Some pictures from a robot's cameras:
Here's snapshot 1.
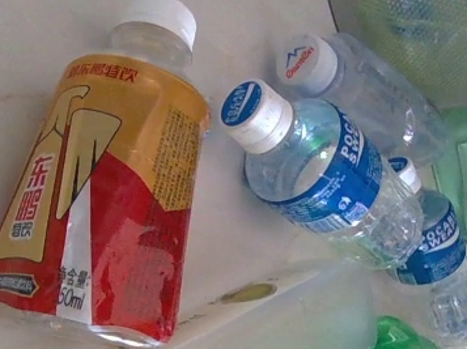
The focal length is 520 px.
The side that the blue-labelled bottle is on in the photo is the right.
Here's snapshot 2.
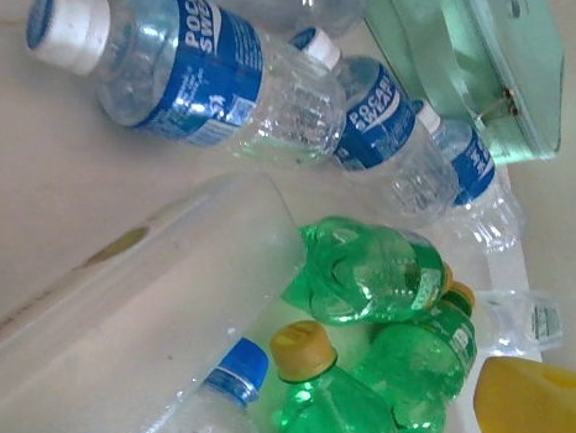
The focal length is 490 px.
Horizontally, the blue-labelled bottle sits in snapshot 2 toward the left.
